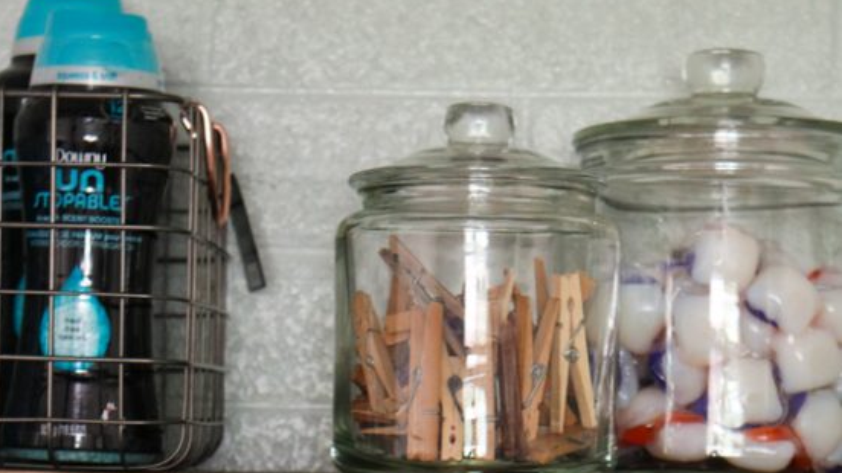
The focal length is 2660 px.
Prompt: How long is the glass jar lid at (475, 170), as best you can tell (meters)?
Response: 0.1

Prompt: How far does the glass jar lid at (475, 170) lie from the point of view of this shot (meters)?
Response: 1.3

